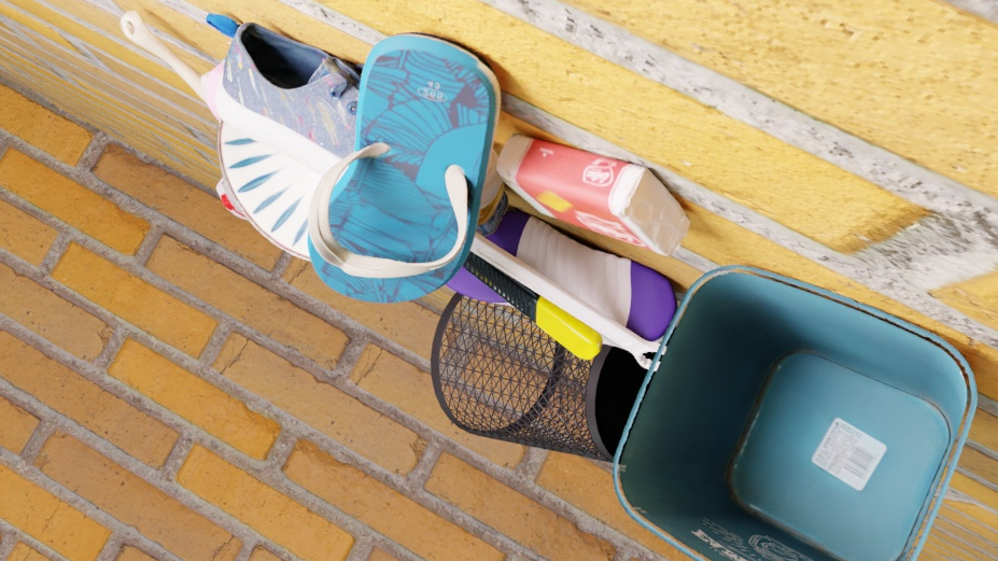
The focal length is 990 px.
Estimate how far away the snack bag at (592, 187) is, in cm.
65.9
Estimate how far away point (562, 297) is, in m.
0.827
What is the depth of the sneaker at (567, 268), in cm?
95.1
